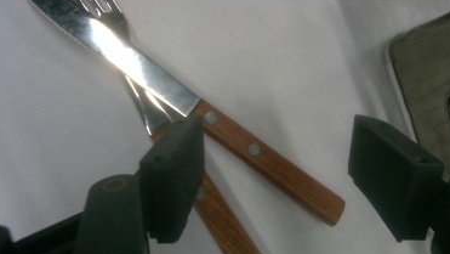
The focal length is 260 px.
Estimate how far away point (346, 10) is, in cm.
15.5
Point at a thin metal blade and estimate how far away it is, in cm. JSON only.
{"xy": [75, 21], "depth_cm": 12.2}
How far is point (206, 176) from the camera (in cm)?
13.4
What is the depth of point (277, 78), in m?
0.149
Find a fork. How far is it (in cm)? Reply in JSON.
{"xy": [238, 247], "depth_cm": 13.4}
